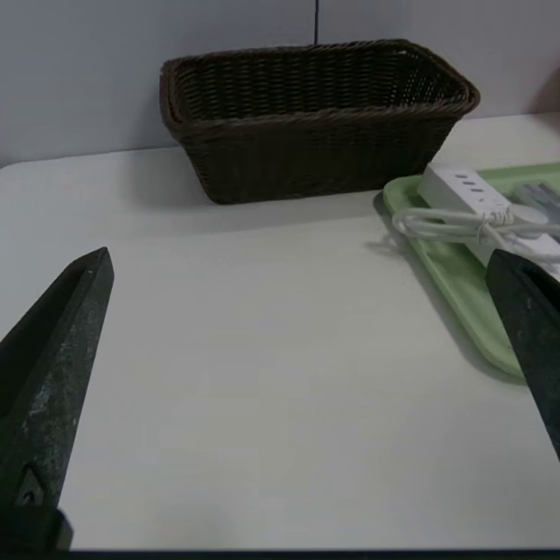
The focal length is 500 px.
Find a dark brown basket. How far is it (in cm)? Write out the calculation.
Pixel: (302, 121)
Endpoints: (170, 132), (475, 107)
Size in the image = sqrt((475 - 170)^2 + (132 - 107)^2) = 306 px
True size ≈ 27.1 cm
Distance from the camera = focal length * true size / size in the image = 500 * 27.1 / 306 = 44.3 cm
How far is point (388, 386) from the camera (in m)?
0.332
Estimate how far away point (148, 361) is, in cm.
36.0
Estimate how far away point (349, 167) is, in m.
0.490
